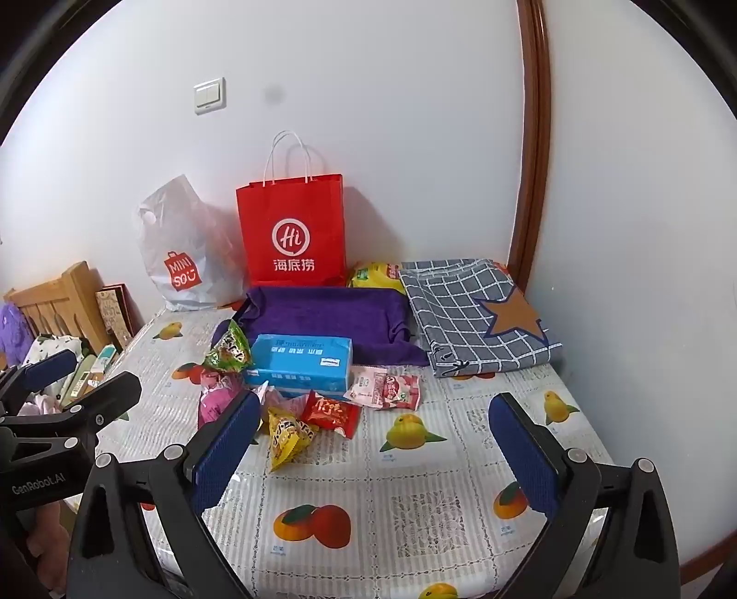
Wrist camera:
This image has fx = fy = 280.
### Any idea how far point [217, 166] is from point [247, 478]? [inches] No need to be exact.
27 inches.

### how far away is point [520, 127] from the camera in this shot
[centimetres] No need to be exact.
54 centimetres.

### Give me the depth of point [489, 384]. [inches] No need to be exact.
17 inches.

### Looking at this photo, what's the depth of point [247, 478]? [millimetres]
277 millimetres.

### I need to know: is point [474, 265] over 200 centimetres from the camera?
No.

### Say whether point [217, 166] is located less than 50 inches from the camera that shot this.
Yes.

